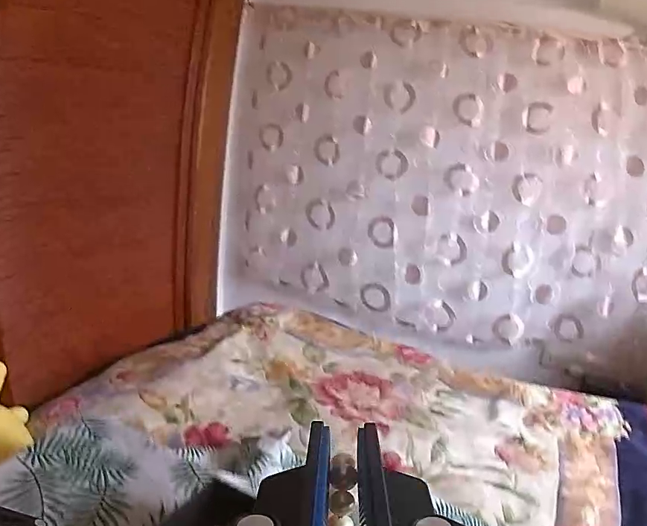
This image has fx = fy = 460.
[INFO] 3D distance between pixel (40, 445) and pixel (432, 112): 195 centimetres.
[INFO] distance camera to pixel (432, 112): 196 centimetres.
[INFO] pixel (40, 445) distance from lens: 46 centimetres.
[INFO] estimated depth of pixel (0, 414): 63 centimetres.
